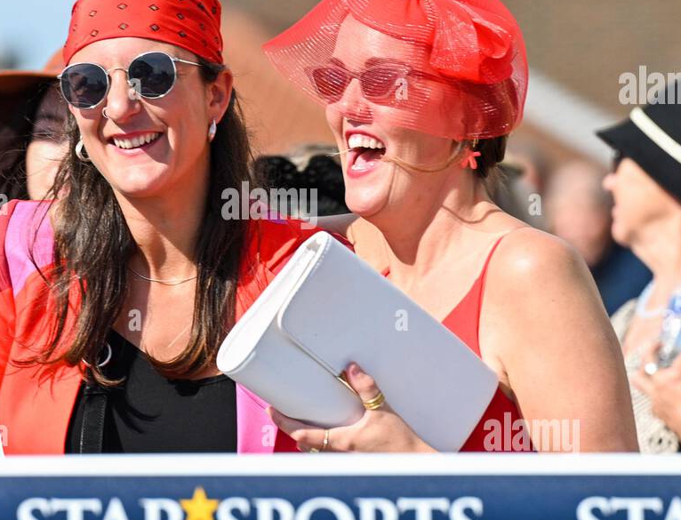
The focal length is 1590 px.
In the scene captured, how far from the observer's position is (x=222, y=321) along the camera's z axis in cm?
296

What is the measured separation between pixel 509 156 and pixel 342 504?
2.39m

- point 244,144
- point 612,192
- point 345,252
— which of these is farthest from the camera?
point 612,192

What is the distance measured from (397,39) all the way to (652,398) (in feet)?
4.16

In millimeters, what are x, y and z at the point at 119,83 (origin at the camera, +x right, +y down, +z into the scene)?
(-405, -324, 2894)

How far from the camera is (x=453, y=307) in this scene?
114 inches

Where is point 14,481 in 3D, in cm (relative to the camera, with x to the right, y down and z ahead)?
(-54, 37, 262)

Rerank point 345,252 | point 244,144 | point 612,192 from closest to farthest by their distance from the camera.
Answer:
point 345,252 < point 244,144 < point 612,192

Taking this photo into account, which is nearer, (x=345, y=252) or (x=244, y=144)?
(x=345, y=252)

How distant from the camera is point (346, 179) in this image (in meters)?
2.99

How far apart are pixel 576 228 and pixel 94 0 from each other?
376 centimetres

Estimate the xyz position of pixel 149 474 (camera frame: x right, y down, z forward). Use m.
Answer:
(-0.32, 0.36, 2.62)

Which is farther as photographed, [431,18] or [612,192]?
[612,192]

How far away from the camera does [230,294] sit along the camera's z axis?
300 centimetres

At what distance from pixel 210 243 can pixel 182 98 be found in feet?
0.95

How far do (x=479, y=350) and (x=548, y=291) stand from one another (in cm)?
17

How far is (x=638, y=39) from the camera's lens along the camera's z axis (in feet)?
76.9

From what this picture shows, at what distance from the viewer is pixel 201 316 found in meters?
2.96

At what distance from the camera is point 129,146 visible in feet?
9.60

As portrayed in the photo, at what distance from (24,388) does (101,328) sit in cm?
18

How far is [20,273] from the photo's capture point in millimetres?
3017

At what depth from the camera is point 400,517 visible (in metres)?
2.63
